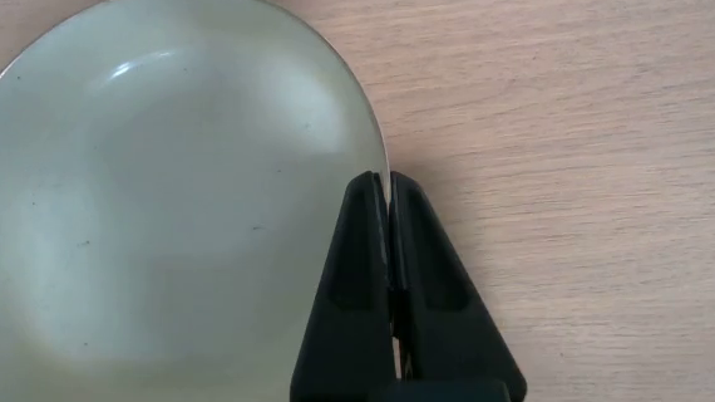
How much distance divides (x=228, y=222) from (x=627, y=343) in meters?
0.14

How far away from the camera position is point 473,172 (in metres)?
0.15

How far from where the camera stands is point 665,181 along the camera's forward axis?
0.480ft

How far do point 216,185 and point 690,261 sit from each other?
0.17 m

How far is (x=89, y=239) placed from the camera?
0.508 feet

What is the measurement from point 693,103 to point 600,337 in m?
0.09

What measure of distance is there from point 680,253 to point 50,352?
0.22 metres

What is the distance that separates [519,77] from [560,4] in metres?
0.04

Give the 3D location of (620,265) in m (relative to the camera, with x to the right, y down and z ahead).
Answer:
(0.091, 0.022, 0.142)

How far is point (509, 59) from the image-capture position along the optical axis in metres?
0.16

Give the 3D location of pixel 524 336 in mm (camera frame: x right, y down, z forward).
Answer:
(57, 46, 139)

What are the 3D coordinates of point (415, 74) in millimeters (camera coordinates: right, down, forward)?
(23, -50, 164)

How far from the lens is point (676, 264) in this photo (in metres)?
0.14

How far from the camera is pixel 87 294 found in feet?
0.50

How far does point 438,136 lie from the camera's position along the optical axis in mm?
157

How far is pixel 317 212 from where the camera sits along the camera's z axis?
0.489 feet

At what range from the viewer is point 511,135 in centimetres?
15.5

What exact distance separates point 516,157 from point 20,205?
18.7 cm
